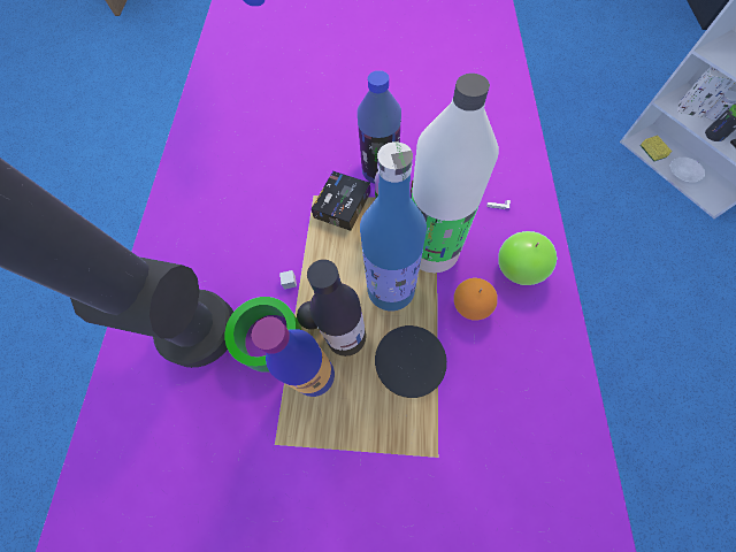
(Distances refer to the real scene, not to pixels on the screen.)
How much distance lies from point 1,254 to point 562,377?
619 mm

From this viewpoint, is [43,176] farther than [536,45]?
No

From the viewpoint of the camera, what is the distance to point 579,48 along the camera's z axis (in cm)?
205.2

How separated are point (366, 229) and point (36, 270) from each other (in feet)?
0.945

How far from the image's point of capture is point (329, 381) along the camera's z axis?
1.664 feet

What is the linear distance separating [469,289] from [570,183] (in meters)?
1.470

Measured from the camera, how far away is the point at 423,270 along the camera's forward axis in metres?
0.600

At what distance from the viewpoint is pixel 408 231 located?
0.389 m

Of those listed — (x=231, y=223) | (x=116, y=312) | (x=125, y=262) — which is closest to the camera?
(x=125, y=262)

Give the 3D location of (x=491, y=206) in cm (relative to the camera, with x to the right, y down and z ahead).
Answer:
(21.3, -12.0, 63.9)

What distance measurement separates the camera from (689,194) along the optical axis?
162.6 centimetres

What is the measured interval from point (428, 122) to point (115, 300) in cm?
61.3

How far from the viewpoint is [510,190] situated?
657 mm

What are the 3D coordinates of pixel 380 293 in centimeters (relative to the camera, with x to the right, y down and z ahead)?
(1.7, 2.5, 51.9)

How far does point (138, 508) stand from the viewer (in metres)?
0.481

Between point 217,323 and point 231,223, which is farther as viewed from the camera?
point 231,223

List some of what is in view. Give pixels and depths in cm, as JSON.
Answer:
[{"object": "bottle", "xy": [377, 122], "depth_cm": 55.0}, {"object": "box", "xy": [340, 200], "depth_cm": 63.0}]

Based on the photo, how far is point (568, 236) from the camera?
5.184 feet
